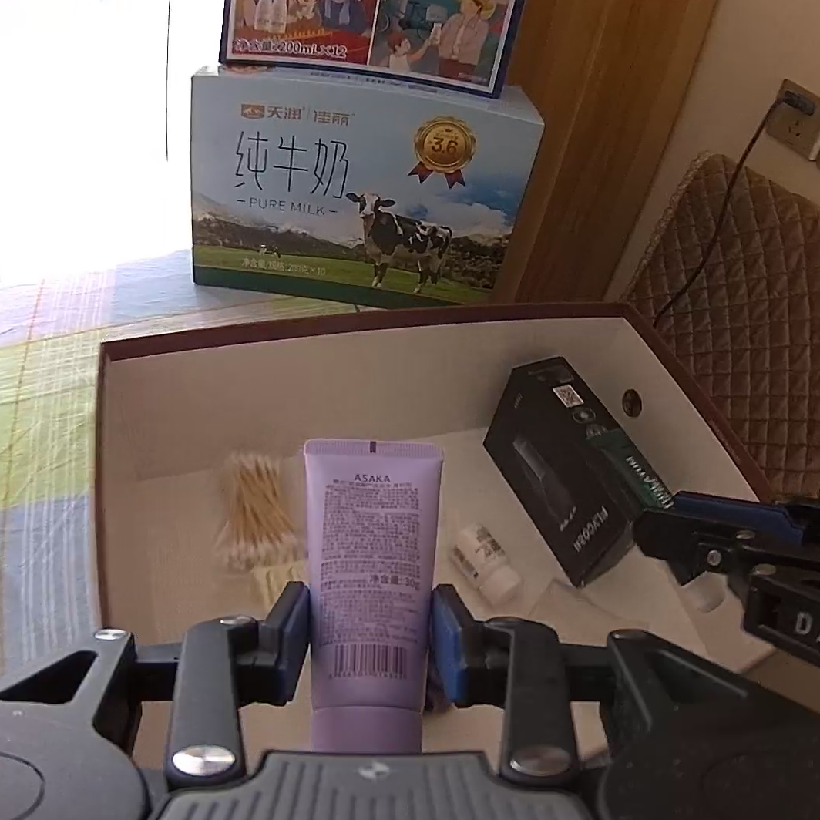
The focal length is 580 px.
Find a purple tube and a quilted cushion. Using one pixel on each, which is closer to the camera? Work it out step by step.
Purple tube: at (374, 496), depth ≈ 14.8 cm
Quilted cushion: at (793, 329), depth ≈ 54.5 cm
Compare the depths: 14.8 < 54.5
Closer: purple tube
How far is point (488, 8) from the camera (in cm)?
33.5
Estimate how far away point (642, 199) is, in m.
0.76
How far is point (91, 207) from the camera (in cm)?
139.5
